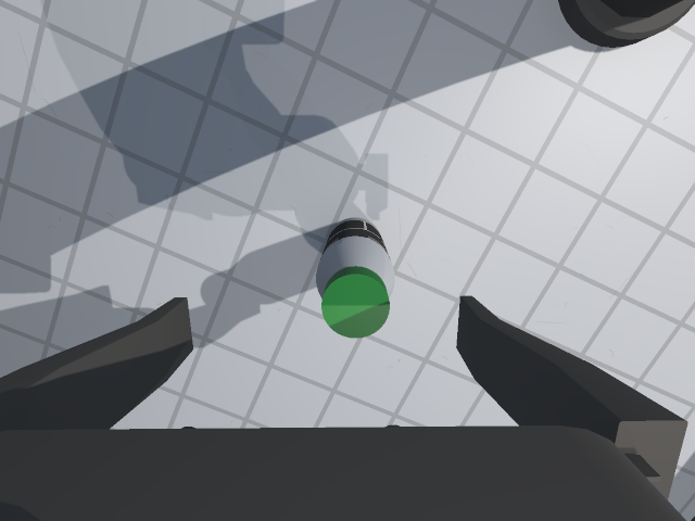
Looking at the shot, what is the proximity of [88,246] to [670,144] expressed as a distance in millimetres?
449

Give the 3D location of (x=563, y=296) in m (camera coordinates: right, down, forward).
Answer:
(0.175, 0.030, 0.301)

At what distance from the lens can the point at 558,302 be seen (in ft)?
0.992

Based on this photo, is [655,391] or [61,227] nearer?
[61,227]

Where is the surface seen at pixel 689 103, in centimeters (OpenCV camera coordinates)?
(24.6, -11.3, 26.4)

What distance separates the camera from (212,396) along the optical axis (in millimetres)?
328

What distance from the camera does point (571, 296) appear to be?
301 millimetres

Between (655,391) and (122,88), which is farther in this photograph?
(655,391)

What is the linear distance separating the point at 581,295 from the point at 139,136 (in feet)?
1.195

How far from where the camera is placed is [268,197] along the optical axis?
11.25 inches

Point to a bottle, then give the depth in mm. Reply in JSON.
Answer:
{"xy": [355, 286], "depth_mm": 161}

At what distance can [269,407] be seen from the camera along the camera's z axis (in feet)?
1.084

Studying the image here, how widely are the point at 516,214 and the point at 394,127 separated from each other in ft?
0.376

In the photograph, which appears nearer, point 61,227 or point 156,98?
point 156,98

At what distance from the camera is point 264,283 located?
0.303m

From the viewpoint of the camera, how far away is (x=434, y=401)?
326 mm

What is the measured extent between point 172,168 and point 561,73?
0.953 feet

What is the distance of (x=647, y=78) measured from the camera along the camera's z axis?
26.1 cm
